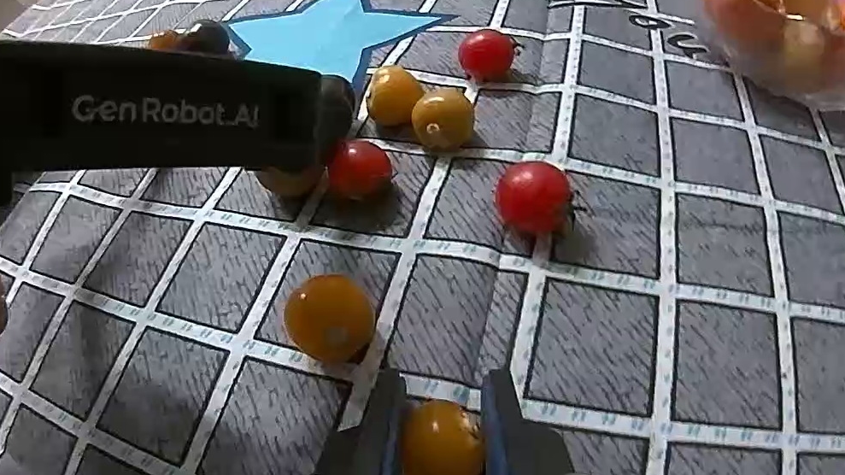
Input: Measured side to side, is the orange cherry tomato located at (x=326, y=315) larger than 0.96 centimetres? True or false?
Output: True.
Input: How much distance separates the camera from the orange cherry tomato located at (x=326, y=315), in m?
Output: The depth is 0.128 metres.
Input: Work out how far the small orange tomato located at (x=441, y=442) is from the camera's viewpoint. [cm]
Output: I'd estimate 10.6 centimetres.
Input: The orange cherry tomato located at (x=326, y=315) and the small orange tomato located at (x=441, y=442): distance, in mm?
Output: 43 millimetres
